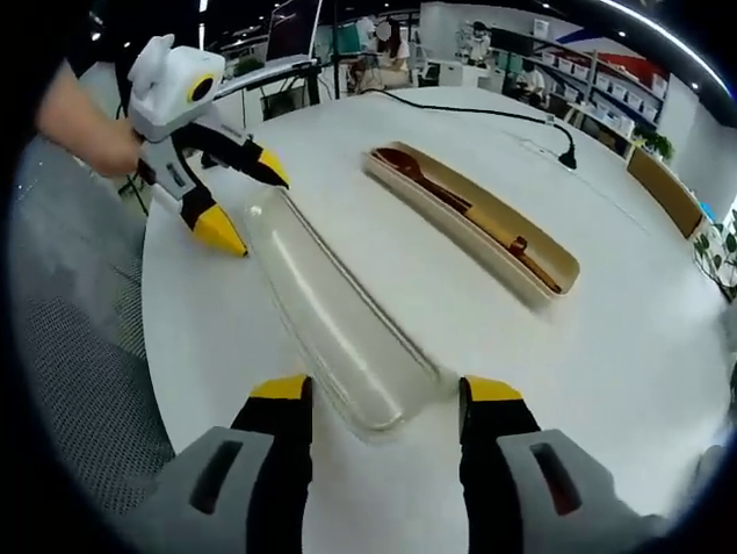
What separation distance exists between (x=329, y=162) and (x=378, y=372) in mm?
251

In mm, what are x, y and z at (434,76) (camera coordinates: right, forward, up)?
(971, 2730, 3077)

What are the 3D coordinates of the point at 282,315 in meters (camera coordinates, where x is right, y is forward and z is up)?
(-0.057, 0.155, -0.026)

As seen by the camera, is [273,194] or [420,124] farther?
[420,124]

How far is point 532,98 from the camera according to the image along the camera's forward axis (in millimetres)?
2695

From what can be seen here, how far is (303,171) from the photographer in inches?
10.54

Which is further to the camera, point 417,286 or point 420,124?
point 420,124

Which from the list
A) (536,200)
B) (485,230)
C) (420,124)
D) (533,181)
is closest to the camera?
(485,230)

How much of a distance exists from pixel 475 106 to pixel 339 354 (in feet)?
2.22

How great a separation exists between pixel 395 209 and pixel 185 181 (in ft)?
0.60

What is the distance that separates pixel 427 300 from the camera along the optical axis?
156mm

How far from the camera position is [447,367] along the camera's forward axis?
0.13m

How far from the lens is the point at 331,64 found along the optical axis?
1.41m

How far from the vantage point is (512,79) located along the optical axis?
2613 millimetres

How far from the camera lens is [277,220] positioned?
0.701 ft

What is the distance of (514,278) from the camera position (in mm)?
150

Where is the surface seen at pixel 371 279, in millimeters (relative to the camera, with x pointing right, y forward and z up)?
(2, 169, -2)

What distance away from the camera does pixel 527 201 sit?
0.730 ft

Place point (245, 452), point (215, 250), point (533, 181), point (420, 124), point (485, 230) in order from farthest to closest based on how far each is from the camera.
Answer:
1. point (420, 124)
2. point (533, 181)
3. point (215, 250)
4. point (485, 230)
5. point (245, 452)

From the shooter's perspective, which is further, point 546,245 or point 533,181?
point 533,181

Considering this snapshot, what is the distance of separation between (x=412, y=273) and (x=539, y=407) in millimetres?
126

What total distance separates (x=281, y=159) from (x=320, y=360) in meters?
0.28

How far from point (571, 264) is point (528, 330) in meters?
0.06
